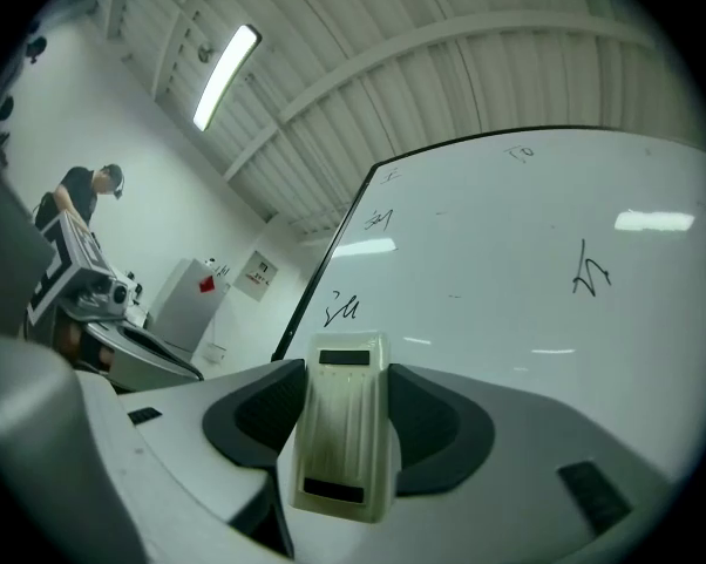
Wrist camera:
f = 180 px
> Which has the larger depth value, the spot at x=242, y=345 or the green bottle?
not in frame
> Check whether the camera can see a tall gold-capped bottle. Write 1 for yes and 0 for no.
0
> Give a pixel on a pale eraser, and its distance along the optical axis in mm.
x=345, y=432, 76 mm
